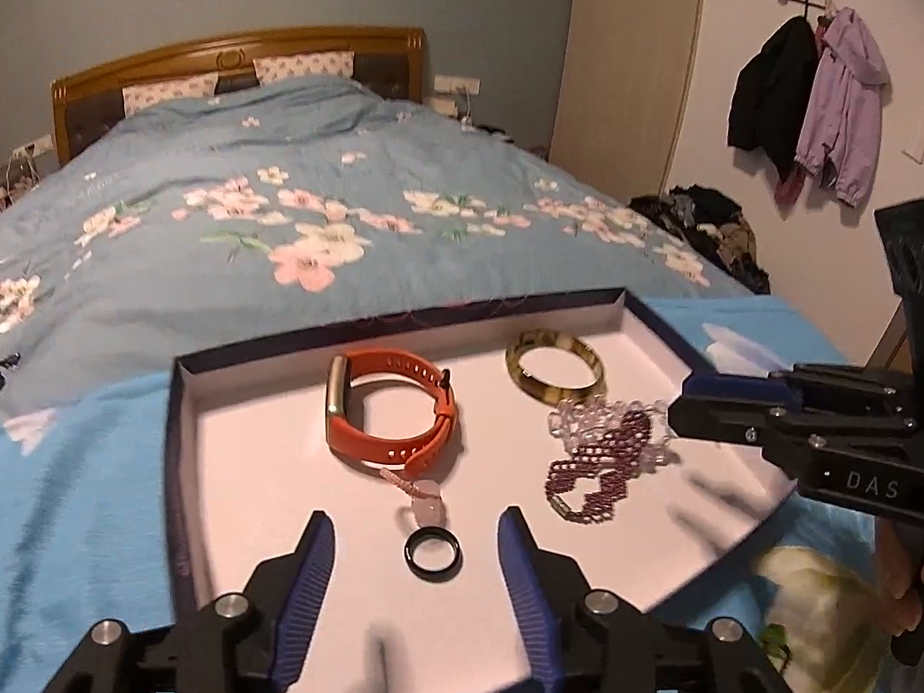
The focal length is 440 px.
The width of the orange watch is 2.3 inches.
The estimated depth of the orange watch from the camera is 7.4 inches.
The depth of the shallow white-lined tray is 5.6 inches.
